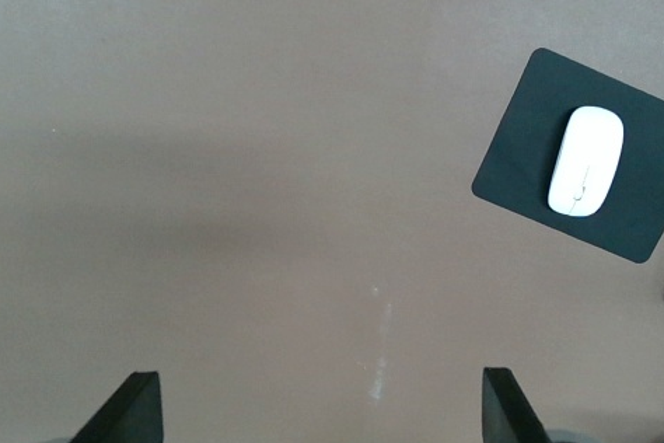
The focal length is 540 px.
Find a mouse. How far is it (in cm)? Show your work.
Pixel: (587, 159)
Edges: (572, 217), (601, 109)
Apparent span = sqrt((601 - 572)**2 + (217 - 109)**2) = 112 px
Physical span ~ 11.1 cm
Depth = focal length * physical span / apparent span = 540 * 11.1 / 112 = 53.5 cm
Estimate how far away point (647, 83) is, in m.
0.538
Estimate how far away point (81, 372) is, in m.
0.618
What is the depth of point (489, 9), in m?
0.528
